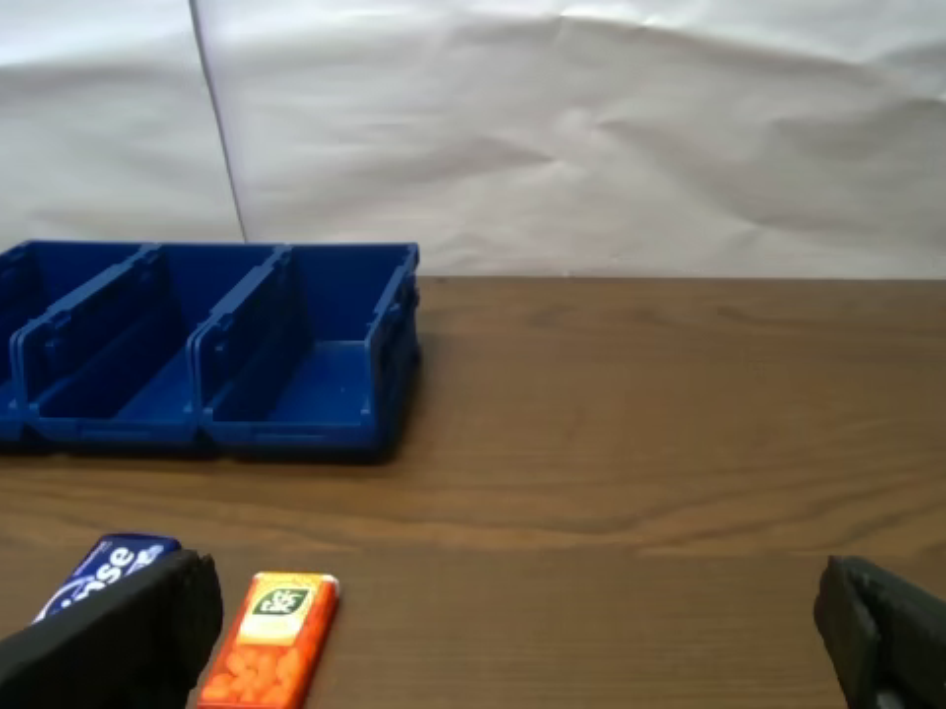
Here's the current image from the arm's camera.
Horizontal alignment with the orange box at (267, 658) requires moving which way, left or right? -> left
Horizontal alignment with the blue three-compartment tray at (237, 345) requires moving which way, left or right? -> left
Determine if the end effector, advanced 63 centimetres along its pointing direction, would still be short of the blue three-compartment tray. (yes/no) -> no
How far must I push the gripper forward so the fingertips line up with the orange box at (267, 658)? -> 9.4 centimetres
What's the gripper-frame vertical offset between the gripper's line and the orange box at (267, 658)? -> down by 15.3 centimetres
